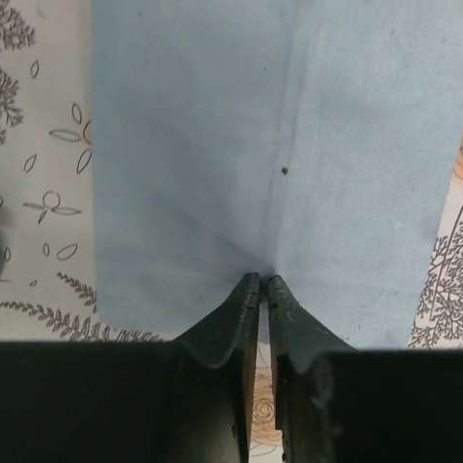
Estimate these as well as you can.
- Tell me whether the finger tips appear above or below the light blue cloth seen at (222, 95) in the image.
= below
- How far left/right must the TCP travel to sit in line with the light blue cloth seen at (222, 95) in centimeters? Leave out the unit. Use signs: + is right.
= -1.4
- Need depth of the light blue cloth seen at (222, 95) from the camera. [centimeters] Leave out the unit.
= 13.4
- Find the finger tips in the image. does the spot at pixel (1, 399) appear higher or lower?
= lower
